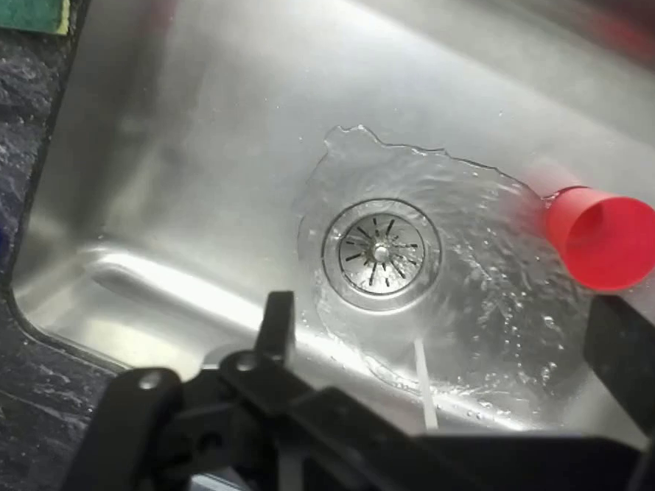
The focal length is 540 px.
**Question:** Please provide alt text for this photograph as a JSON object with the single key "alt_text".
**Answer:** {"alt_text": "A red cup lies in a metal sink as water spreads around the drain, with black gripper parts in the foreground."}

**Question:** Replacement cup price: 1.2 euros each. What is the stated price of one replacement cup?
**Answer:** 1.2 euros

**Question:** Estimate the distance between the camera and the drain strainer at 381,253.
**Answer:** 51.2 cm

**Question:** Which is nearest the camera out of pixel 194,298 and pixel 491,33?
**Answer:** pixel 491,33

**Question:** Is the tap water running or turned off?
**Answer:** Running

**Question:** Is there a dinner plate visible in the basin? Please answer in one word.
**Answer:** No

